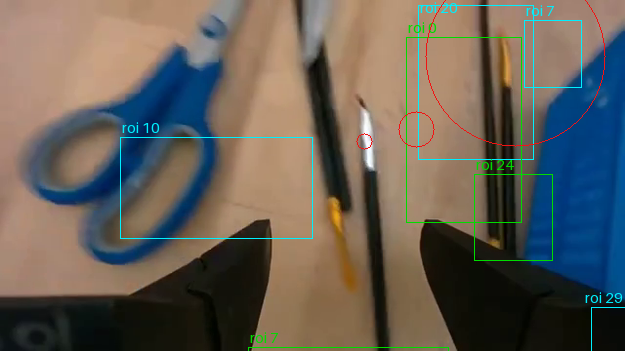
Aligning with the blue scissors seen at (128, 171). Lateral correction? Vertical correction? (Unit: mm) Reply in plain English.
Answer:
Centering the claw on the blue scissors seen at (128, 171) means moving it 89 mm left and 11 mm up.
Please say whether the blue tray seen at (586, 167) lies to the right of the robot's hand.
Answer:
yes
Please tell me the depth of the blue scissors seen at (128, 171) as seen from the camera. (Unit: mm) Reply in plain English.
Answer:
The blue scissors seen at (128, 171) lie at roughly 134 mm from the camera.
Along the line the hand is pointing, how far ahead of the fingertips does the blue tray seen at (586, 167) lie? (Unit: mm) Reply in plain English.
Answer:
Ignoring sideways offset, the blue tray seen at (586, 167) is ahead of the fingertips along the gripper's pointing direction by 8 mm.
